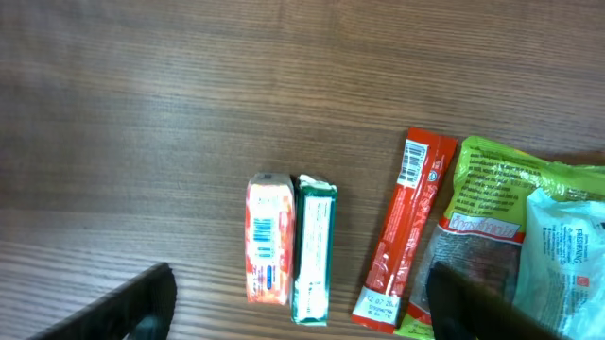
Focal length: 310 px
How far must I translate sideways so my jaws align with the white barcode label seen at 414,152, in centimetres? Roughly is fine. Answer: 8 to the right
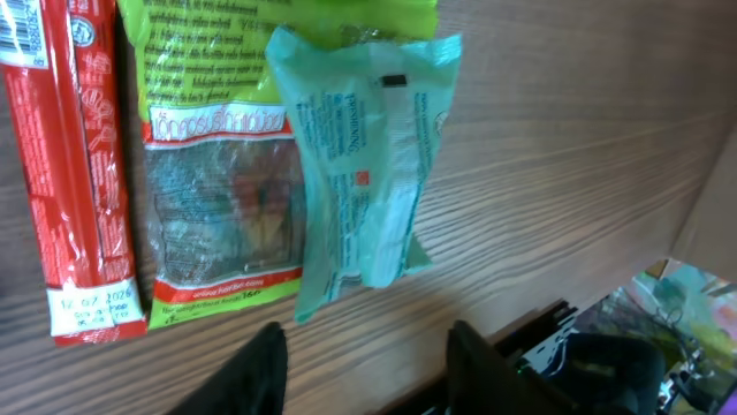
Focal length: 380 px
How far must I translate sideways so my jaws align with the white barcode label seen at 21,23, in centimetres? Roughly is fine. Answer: 10 to the left
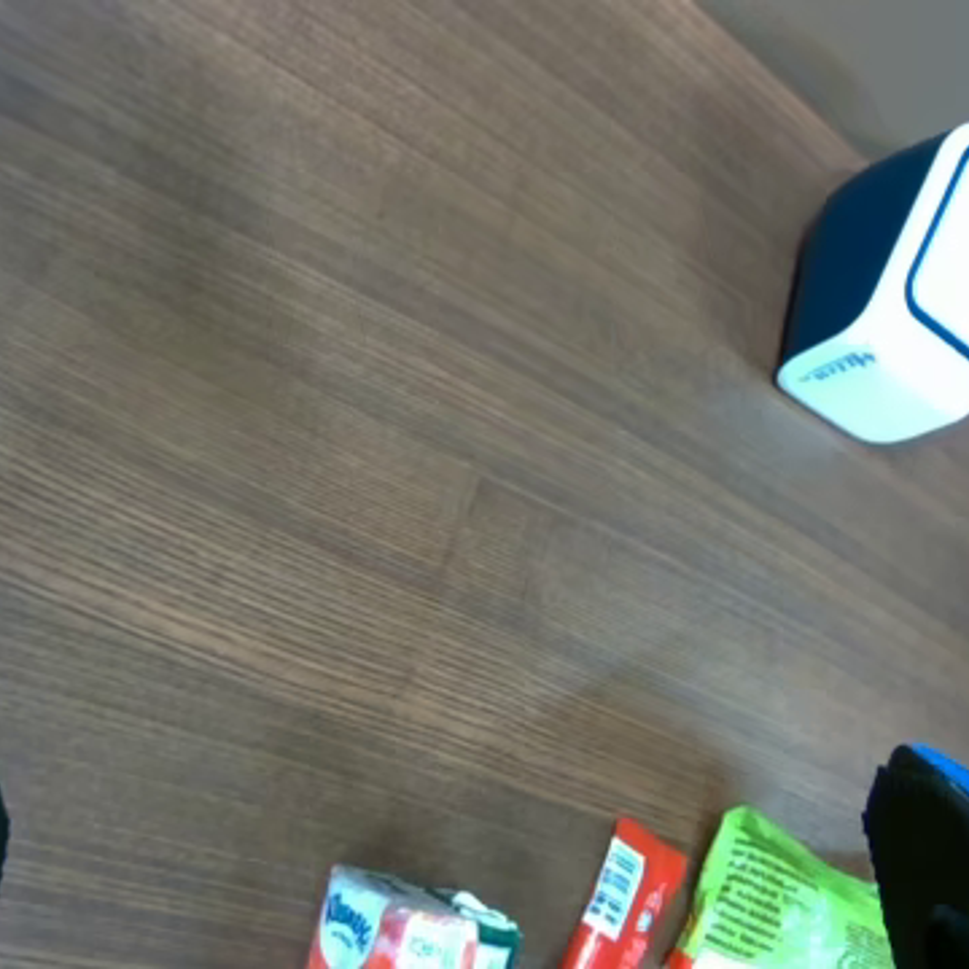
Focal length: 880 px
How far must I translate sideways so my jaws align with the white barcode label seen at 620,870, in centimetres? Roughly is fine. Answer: 7 to the right
